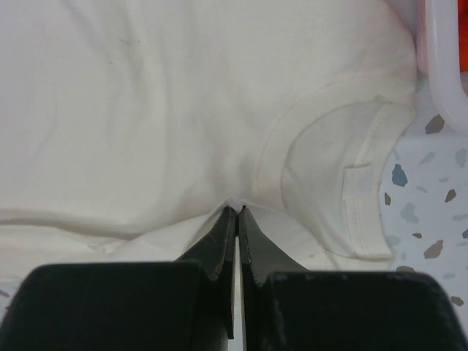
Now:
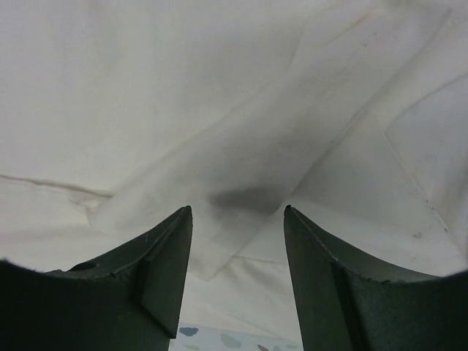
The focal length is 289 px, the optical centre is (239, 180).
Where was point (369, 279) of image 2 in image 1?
on the gripper
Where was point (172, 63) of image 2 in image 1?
[176, 191]
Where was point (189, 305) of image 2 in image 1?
hidden
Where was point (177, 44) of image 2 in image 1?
[179, 182]
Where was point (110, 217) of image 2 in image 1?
hidden
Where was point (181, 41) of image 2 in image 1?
[181, 181]
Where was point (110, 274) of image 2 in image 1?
on the gripper
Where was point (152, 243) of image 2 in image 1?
on the gripper
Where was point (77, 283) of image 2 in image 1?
on the gripper
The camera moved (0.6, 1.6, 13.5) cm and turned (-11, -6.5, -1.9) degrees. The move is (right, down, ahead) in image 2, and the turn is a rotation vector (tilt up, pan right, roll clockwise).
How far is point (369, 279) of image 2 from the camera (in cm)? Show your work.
Match in image 1: it moves with the camera, so can't triangulate
Depth ~ 5.6 cm
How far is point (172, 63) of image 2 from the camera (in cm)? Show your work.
Match in image 1: (176, 191)
Lens distortion: small
Without the rotation = (176, 191) rotated by (11, 6.5, 1.9) degrees = (210, 134)
Shift in y = 134 - 63 = 71 px
Pixels from centre = 134 - 180 = -46 px
Depth = (focal length * move down - pixels from centre * move ahead) / shift = (289 * 1.6 - (-46) * 13.5) / 71 = (462.4 - (-621)) / 71 = 1083.4 / 71 = 15.3 cm
